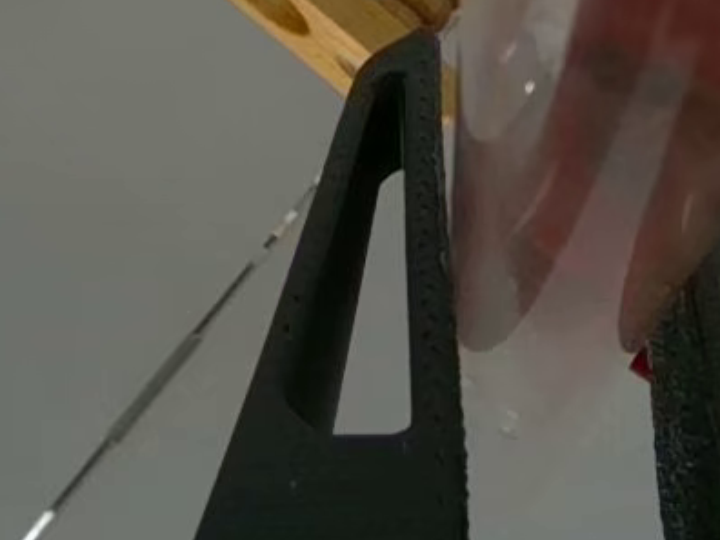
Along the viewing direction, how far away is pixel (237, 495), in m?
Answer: About 0.081 m.
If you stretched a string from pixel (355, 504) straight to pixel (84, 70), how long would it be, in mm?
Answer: About 354 mm.
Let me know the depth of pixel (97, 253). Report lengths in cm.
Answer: About 41.4 cm.
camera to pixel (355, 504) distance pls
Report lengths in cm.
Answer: About 8.0 cm.
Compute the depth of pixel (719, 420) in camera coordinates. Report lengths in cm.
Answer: About 8.3 cm.
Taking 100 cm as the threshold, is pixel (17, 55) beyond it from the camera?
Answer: No.
